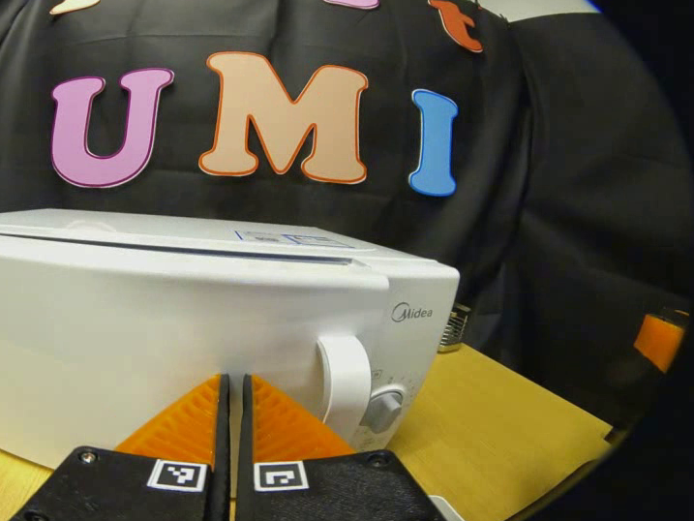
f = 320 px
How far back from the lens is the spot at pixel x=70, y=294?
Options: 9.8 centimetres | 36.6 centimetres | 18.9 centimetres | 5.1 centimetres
9.8 centimetres
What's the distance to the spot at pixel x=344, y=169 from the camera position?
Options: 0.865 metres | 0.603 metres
0.603 metres
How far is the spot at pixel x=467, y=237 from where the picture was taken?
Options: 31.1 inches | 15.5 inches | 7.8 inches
31.1 inches
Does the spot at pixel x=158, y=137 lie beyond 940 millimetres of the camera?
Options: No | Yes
No
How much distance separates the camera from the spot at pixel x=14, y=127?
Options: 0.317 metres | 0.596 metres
0.317 metres
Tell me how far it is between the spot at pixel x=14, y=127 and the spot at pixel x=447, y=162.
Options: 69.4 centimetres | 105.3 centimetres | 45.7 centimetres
105.3 centimetres
